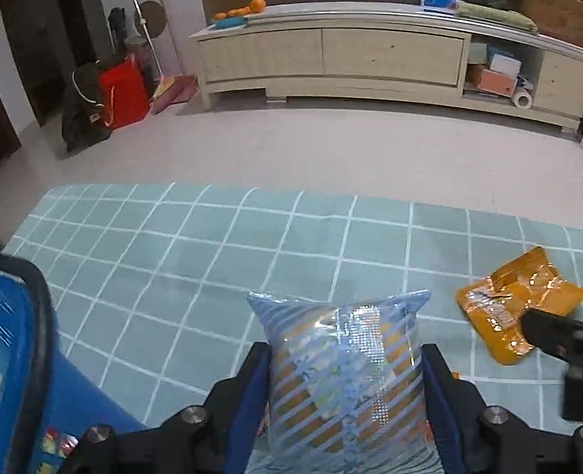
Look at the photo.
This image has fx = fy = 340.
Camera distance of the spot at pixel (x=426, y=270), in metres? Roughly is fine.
About 0.21 m.
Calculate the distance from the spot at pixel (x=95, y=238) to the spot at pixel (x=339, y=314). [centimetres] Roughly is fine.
I'd say 28 cm.
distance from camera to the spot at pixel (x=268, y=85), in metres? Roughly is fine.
1.34 m or so.
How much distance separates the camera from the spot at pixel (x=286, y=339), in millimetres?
105 mm or so.
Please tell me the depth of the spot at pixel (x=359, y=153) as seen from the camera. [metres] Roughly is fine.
1.07 m from the camera.
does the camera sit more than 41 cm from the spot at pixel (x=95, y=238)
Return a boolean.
false
